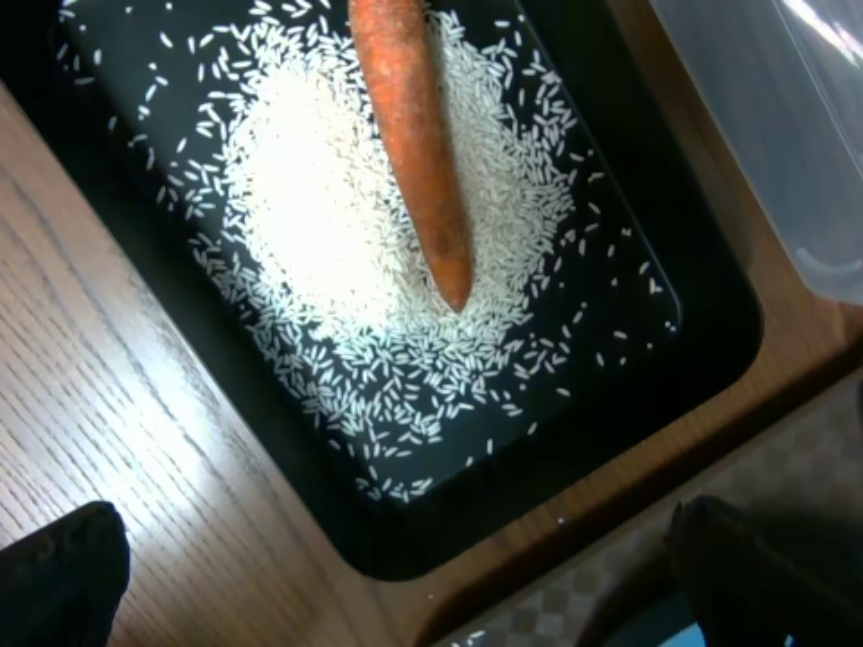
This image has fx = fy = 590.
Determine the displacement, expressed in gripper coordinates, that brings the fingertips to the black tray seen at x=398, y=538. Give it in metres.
0.001 to the right / 0.122 down / 0.115 forward
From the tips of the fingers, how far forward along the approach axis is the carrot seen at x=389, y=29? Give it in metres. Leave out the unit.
0.158
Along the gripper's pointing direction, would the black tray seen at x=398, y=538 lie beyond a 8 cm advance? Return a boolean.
true
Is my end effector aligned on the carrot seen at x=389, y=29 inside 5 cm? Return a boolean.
false
